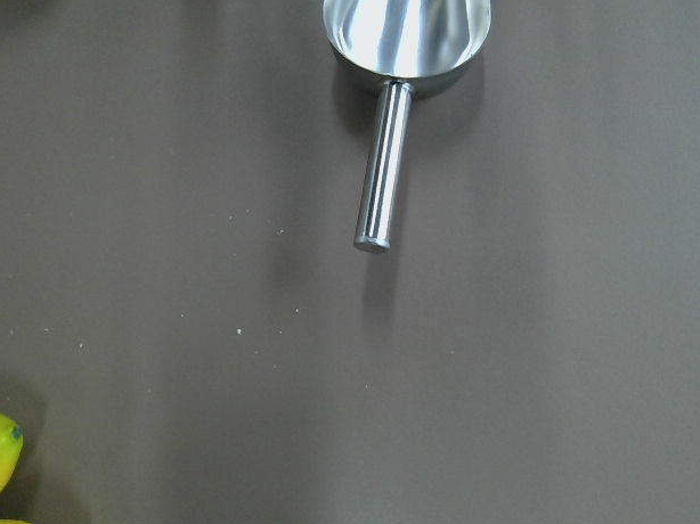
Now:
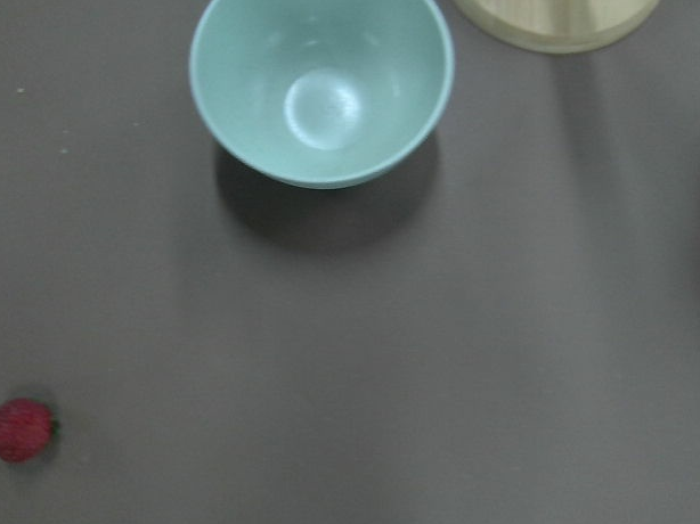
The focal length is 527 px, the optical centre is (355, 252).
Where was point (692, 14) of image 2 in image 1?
out of view
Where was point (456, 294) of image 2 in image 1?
[59, 73]
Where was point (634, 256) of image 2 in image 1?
[214, 58]
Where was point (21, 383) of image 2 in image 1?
out of view
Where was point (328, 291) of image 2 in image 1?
out of view
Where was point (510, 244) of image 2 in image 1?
[114, 37]
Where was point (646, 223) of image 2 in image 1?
[232, 31]
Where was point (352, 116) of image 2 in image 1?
out of view
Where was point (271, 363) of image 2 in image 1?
out of view
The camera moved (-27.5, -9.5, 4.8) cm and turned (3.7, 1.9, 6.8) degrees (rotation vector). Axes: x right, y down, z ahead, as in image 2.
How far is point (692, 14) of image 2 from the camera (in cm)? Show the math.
Match in image 1: out of view, so can't triangulate
Estimated depth ~ 32.9 cm
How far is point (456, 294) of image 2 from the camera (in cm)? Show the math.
Match in image 1: (59, 73)
Lens distortion: small
Without the rotation = (59, 73) rotated by (-3.7, -1.9, -6.8) degrees = (24, 144)
Disparity in x = 24 - 456 = -432 px
Pixels from centre = 24 - 355 = -331 px
Depth = (focal length * move right - pixels from centre * move ahead) / disparity = (527 * (-27.5) - (-331) * 4.8) / (-432) = (-14492.5 - (-1588.8)) / (-432) = -12903.7 / (-432) = 29.9 cm
